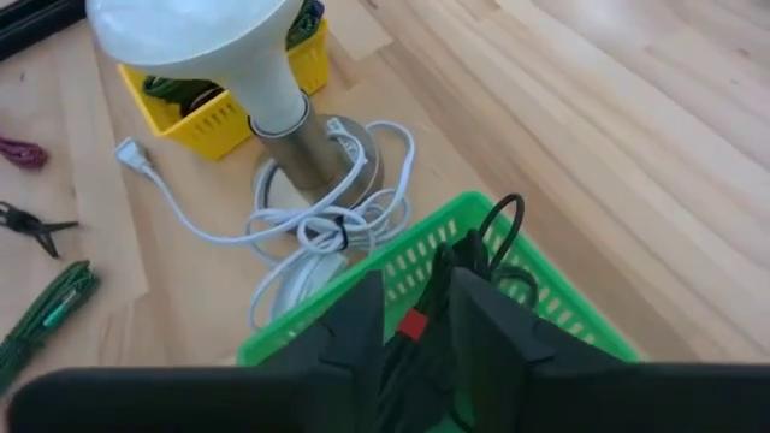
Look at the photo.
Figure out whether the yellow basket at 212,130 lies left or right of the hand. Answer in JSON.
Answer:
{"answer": "left"}
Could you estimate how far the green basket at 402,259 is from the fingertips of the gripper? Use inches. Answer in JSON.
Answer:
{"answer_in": 4.3}
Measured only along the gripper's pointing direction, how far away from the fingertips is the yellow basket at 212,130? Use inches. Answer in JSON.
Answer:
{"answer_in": 8.1}
